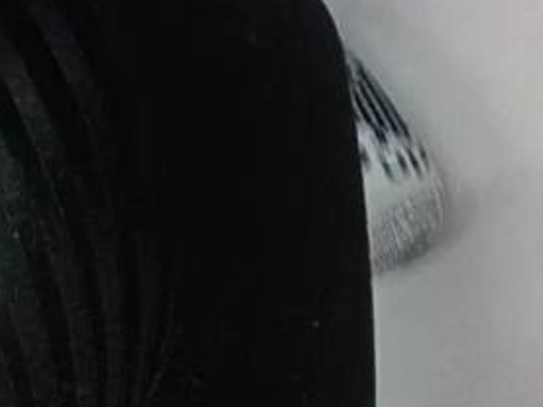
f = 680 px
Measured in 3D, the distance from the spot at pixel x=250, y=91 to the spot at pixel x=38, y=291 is 34 mm.
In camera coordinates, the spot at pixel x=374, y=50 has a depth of 338 mm.
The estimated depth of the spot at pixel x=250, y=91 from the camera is 81 mm.
